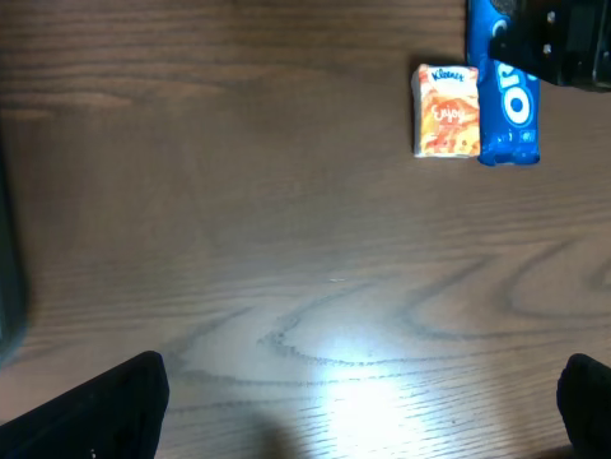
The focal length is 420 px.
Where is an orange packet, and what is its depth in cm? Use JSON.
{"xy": [443, 84], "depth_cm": 33.7}
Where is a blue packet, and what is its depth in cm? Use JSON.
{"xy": [508, 87], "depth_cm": 34.1}
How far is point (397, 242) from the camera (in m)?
0.369
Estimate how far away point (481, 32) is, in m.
0.348
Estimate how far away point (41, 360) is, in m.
0.326
